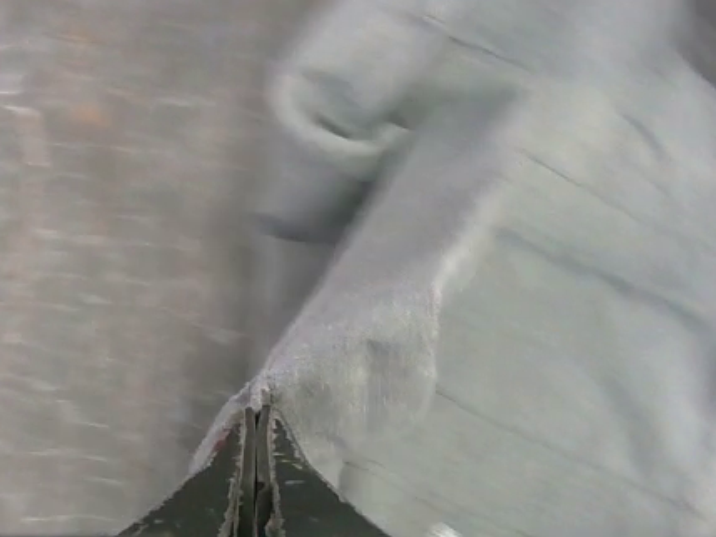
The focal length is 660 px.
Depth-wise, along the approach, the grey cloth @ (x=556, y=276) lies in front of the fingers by 12.7 centimetres.
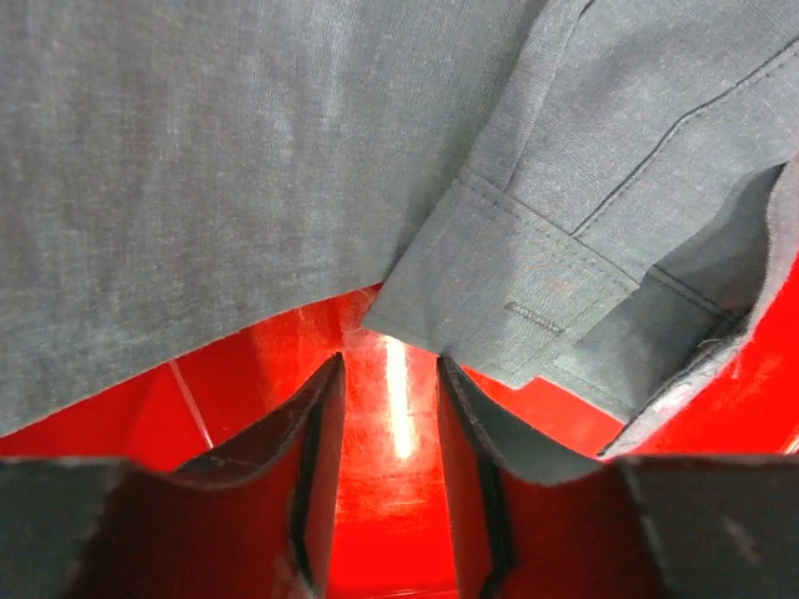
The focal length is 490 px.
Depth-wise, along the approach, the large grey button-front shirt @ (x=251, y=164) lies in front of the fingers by 1.2 centimetres.
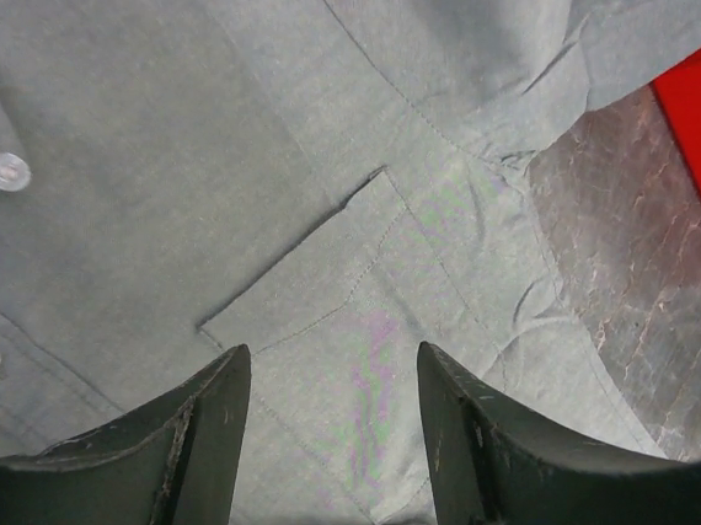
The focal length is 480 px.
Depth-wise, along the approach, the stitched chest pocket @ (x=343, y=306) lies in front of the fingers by 5.7 centimetres.
